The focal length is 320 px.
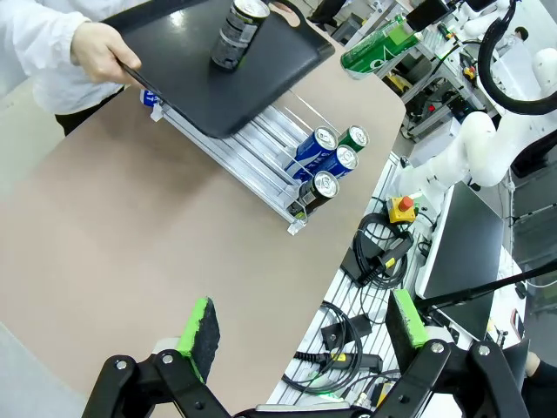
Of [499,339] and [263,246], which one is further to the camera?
[499,339]

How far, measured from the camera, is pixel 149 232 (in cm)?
51.2

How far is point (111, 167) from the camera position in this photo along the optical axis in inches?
20.34

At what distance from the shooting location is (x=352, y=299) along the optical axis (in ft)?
2.686

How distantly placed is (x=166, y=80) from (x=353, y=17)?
2694 mm

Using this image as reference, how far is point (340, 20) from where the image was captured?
9.153 feet

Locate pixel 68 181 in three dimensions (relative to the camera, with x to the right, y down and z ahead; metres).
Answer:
(-0.372, -0.056, 0.471)

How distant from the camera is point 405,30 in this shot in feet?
1.109

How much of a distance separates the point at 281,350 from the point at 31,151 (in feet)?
4.976

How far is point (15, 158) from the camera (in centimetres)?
115.5

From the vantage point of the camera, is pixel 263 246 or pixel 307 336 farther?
pixel 307 336

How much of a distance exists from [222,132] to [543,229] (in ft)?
11.505

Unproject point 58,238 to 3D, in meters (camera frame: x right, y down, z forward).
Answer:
(-0.367, 0.042, 0.437)

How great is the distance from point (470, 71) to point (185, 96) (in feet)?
7.641

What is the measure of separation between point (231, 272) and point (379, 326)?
499 mm

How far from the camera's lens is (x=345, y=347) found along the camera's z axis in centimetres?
74.6

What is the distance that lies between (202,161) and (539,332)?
2874mm

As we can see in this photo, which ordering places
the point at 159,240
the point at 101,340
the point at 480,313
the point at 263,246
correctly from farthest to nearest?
the point at 480,313
the point at 263,246
the point at 159,240
the point at 101,340

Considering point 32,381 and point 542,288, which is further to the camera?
point 542,288

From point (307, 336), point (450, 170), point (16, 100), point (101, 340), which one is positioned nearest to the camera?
point (101, 340)

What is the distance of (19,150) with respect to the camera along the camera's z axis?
117.6 centimetres

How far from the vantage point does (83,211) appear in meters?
0.470

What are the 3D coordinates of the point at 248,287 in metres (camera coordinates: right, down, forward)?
(-0.054, 0.135, 0.558)
